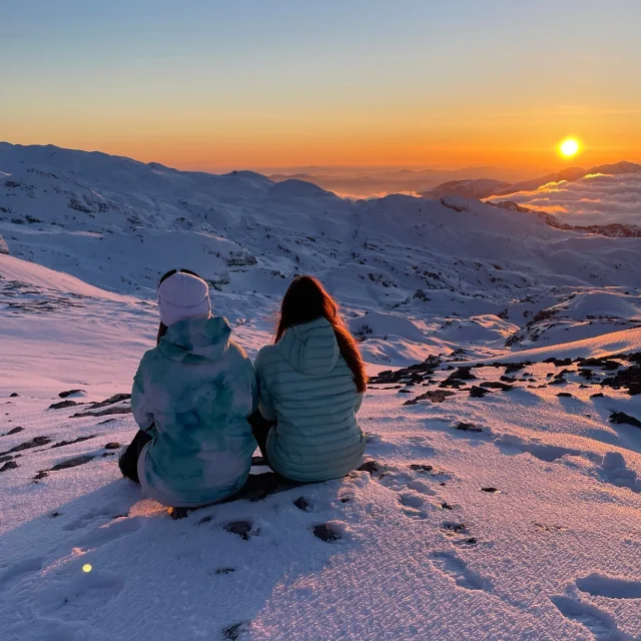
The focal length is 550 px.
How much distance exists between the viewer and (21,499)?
158 inches

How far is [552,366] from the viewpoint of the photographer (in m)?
9.17

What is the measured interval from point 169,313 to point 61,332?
1230cm

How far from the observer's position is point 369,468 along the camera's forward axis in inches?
158

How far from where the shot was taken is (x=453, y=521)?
3211mm

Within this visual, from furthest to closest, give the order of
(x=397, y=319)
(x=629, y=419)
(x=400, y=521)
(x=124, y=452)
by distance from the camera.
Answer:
(x=397, y=319), (x=629, y=419), (x=124, y=452), (x=400, y=521)

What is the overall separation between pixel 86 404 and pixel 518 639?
23.3ft

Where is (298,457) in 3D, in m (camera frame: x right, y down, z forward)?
(-0.14, 0.89, 3.55)

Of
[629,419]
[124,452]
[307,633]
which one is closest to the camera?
[307,633]

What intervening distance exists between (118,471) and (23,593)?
5.51 feet

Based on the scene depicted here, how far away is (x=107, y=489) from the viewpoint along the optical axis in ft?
12.8

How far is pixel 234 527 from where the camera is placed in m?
3.08

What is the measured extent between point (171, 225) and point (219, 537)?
77.6 meters

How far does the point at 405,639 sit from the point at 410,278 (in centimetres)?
6274

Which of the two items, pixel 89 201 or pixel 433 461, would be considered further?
pixel 89 201

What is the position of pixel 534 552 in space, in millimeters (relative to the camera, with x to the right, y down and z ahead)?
(1127, 1222, 2879)

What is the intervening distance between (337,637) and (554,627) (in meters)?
0.91

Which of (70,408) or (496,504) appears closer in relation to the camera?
(496,504)

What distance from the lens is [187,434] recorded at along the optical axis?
3166 mm

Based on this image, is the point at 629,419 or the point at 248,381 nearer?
the point at 248,381

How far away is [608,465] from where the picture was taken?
14.5 ft

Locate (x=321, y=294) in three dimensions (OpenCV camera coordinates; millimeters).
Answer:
(3, -158, 3381)

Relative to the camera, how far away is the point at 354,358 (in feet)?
11.5
